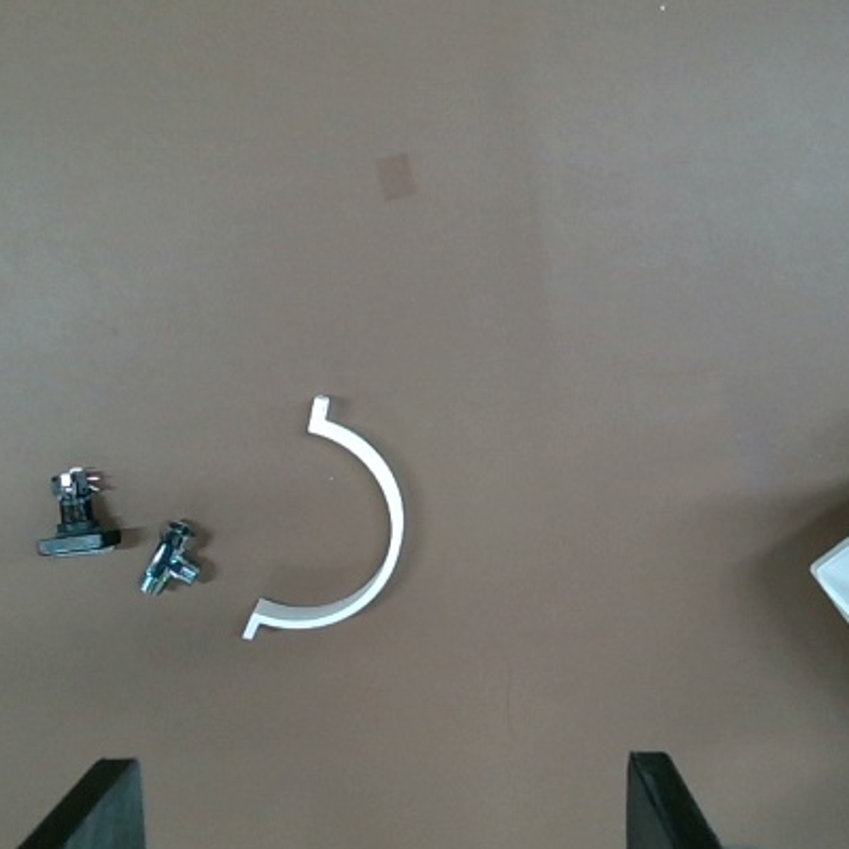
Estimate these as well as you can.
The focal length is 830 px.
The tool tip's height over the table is 46.1 centimetres.
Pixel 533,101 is 0.0 centimetres above the table.
